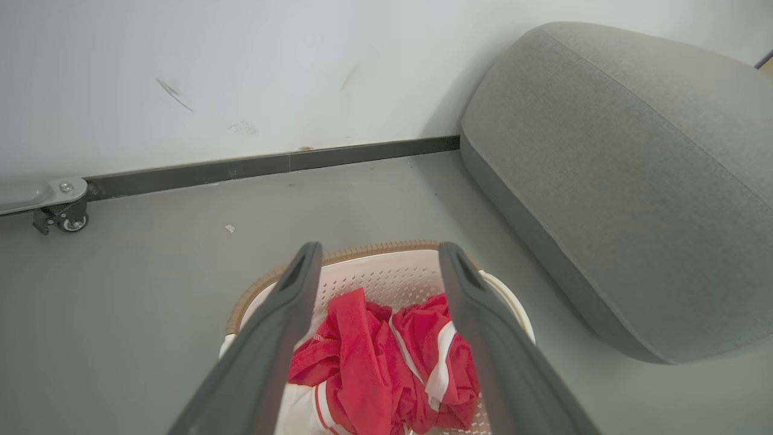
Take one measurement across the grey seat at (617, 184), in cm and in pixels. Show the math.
Actual size ~ 53.3 cm
Endpoints: (617, 29), (617, 348)
Apparent size = 348 - 29 = 319 px
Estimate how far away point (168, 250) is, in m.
0.446
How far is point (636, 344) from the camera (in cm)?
42.8
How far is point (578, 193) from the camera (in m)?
0.444
